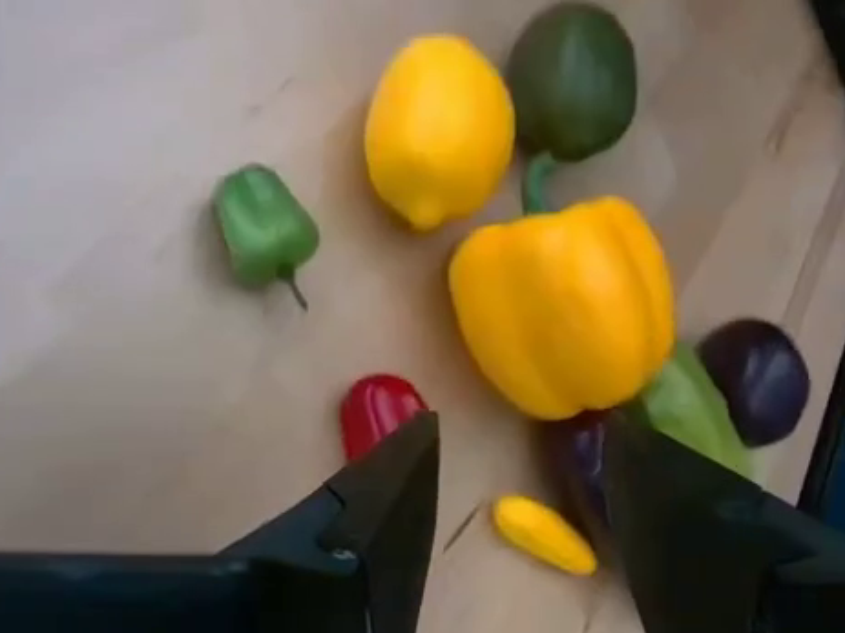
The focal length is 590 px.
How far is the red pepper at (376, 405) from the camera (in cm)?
20.1
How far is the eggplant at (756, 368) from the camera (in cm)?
30.0
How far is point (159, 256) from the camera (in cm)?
17.7
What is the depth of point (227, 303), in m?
0.188
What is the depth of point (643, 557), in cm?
7.9
